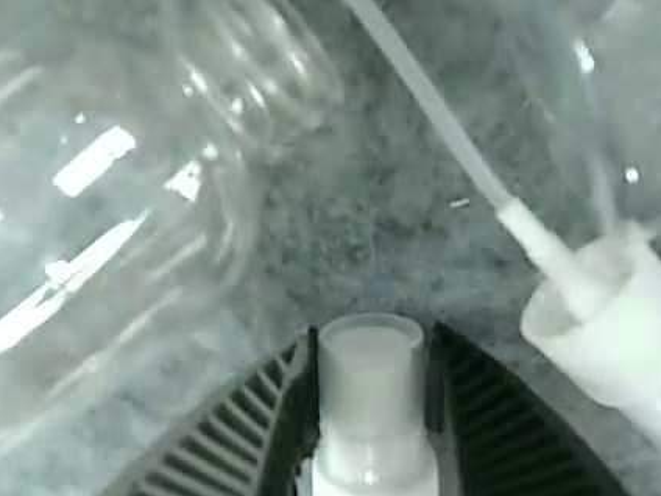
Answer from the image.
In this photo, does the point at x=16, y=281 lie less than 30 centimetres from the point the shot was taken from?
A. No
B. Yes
B. Yes
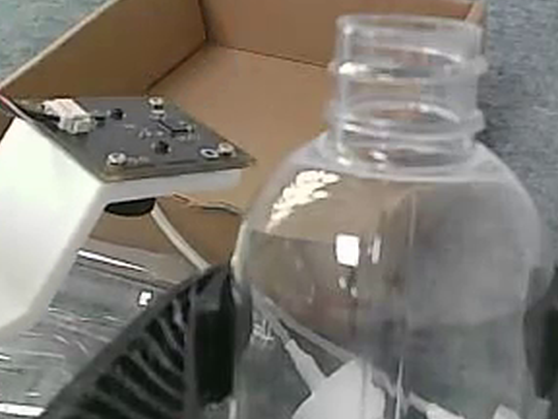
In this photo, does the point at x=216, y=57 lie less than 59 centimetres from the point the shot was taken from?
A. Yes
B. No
A. Yes
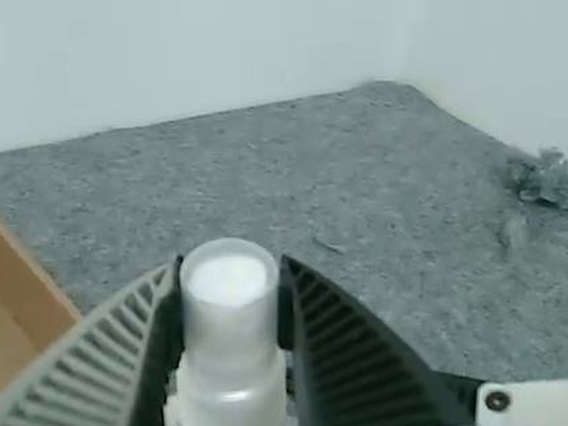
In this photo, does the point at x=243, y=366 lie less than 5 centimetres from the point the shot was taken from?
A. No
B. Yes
A. No
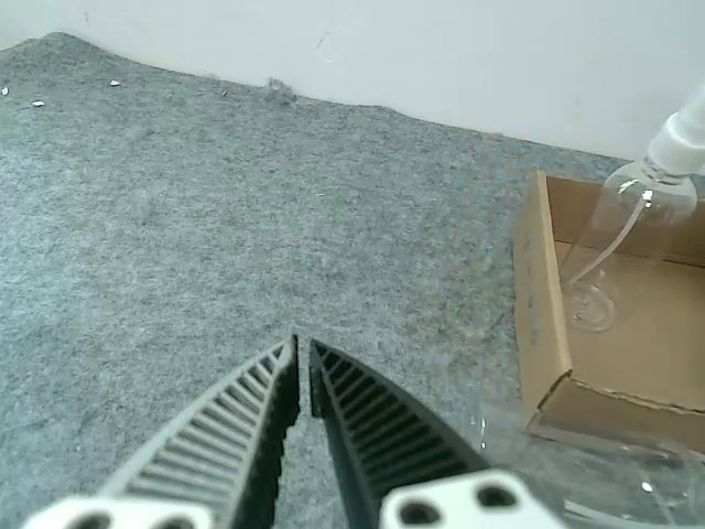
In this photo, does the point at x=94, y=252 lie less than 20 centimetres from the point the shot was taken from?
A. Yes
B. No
B. No
